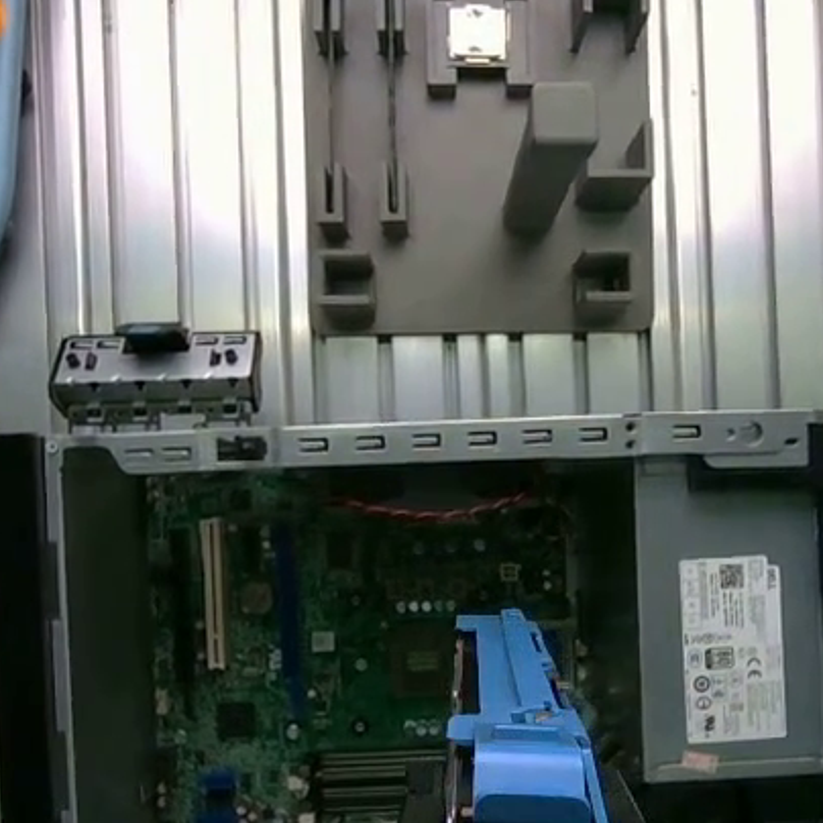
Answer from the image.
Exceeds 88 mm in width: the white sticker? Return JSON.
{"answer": false}
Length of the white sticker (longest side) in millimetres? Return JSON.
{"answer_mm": 78}
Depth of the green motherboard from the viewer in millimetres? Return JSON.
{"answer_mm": 470}
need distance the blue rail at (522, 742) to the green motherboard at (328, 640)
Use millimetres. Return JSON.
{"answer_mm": 354}
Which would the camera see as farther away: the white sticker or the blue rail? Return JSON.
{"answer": "white sticker"}
